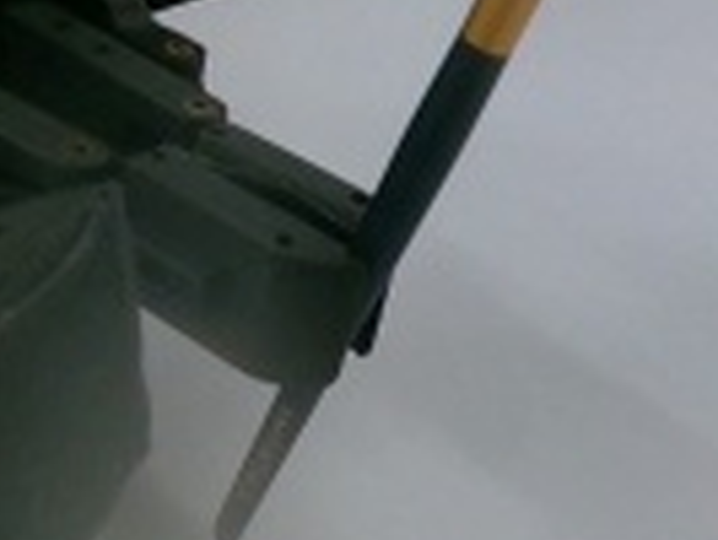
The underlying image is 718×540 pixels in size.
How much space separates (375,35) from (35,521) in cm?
43.4

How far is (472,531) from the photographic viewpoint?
258 millimetres

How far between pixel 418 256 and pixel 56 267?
27.8 cm

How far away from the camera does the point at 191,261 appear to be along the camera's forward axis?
0.577 feet

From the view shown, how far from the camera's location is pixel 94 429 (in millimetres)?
79

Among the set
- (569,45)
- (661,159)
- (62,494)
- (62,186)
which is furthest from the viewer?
(569,45)

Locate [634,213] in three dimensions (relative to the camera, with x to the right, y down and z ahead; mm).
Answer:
(83, -17, 344)

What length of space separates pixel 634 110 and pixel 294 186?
0.787ft

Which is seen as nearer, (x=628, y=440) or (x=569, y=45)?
(x=628, y=440)

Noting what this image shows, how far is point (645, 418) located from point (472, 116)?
0.141 metres

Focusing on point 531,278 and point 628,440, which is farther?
point 531,278

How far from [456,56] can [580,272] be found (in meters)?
0.184

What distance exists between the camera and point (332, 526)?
270mm

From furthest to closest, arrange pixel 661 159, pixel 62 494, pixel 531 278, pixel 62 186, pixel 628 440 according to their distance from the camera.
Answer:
1. pixel 661 159
2. pixel 531 278
3. pixel 628 440
4. pixel 62 186
5. pixel 62 494

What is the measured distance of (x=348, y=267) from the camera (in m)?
0.168

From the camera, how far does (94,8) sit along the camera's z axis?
0.721 ft

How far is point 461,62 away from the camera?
149mm

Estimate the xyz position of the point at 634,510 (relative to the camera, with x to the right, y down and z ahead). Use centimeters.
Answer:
(5.9, 5.1, 25.1)

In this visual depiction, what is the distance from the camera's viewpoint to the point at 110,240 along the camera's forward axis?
0.081m

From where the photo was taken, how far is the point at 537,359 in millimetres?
299

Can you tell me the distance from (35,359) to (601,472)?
20.8cm

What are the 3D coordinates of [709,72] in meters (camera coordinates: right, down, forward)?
(0.127, -0.071, 0.407)
